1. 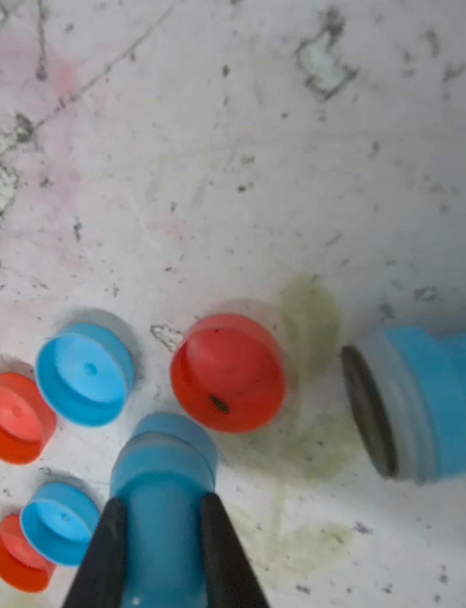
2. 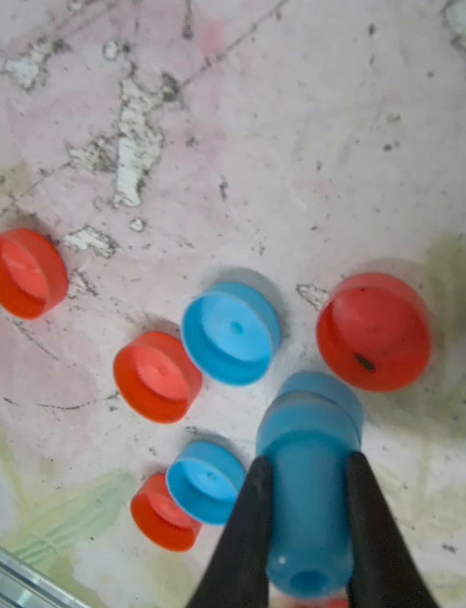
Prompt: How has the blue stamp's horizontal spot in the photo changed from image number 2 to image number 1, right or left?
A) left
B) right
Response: A)

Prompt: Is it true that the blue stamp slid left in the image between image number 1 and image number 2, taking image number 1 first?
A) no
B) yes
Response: A)

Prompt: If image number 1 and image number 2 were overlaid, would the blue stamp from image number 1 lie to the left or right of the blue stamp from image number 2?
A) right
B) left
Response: B)

